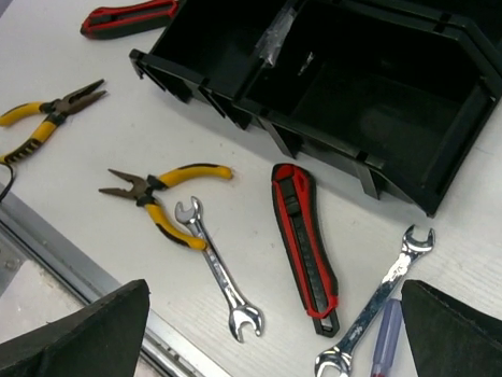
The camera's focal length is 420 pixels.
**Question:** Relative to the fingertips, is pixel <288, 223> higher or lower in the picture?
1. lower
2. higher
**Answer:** 2.

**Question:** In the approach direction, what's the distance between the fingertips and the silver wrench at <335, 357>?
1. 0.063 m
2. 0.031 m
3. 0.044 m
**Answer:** 1.

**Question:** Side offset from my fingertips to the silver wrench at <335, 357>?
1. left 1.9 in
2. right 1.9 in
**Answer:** 2.

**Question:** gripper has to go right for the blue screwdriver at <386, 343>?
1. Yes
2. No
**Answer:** 1.

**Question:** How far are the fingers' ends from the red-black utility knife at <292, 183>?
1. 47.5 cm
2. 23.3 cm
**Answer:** 2.

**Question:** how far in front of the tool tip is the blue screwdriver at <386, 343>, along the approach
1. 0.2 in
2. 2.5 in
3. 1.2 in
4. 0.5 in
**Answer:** 2.

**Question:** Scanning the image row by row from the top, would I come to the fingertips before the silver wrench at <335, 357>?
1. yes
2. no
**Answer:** 1.

